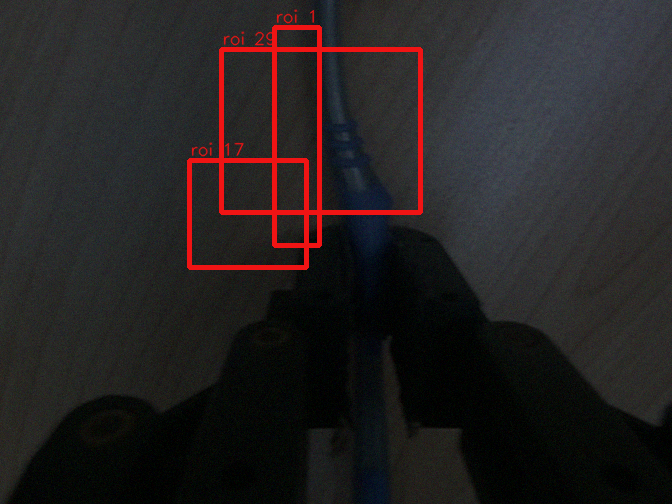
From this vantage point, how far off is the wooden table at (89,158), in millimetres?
99 millimetres
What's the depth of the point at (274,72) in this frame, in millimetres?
95 millimetres
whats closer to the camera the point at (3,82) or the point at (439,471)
the point at (3,82)
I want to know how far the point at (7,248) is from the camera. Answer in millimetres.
105 millimetres
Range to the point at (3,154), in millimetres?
99 millimetres
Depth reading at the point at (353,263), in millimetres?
88 millimetres
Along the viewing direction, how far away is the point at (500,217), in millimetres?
103 millimetres
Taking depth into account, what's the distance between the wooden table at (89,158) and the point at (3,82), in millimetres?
23 millimetres
